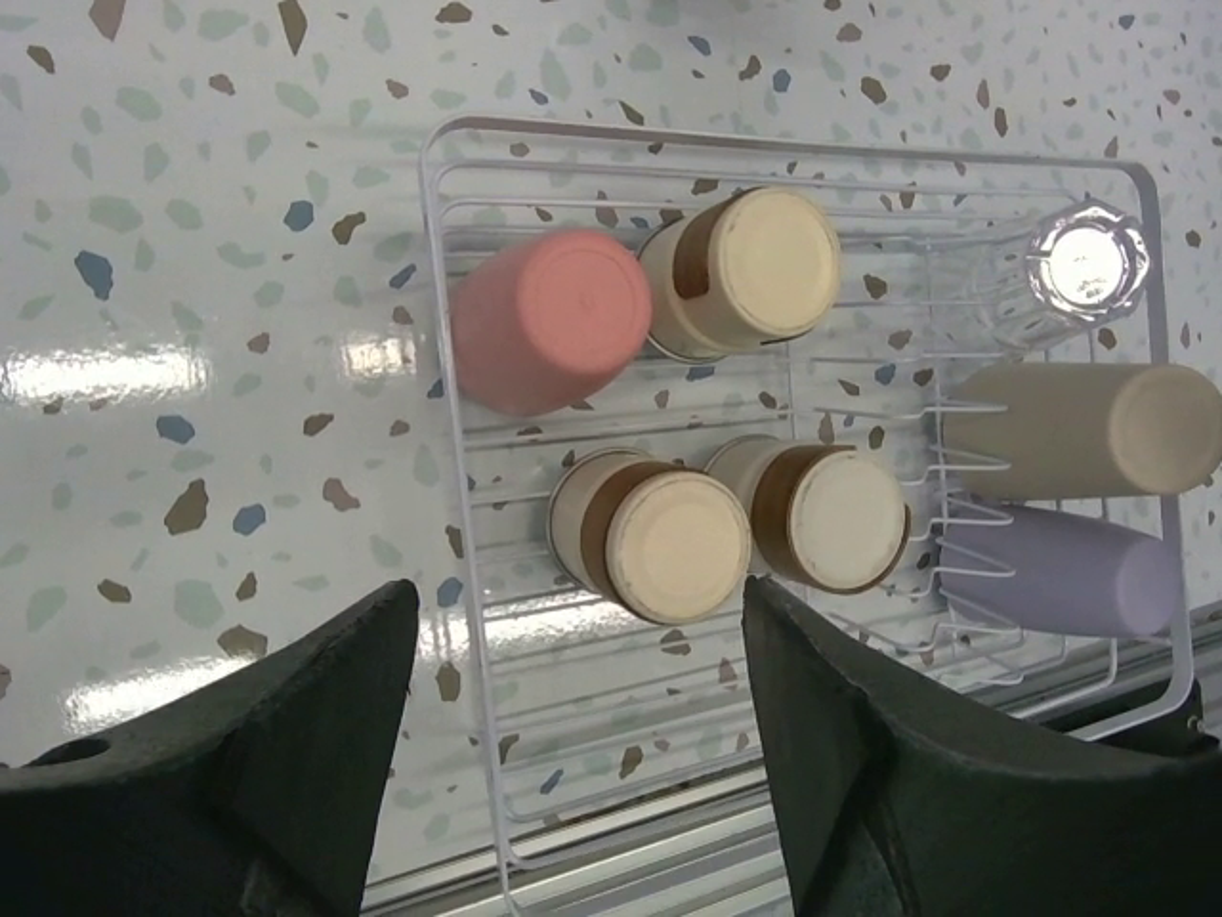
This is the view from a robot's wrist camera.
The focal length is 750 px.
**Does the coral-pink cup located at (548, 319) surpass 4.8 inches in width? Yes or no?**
no

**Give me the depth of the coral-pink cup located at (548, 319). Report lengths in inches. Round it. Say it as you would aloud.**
ten inches

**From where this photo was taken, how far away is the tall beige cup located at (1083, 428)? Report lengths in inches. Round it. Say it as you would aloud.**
fourteen inches

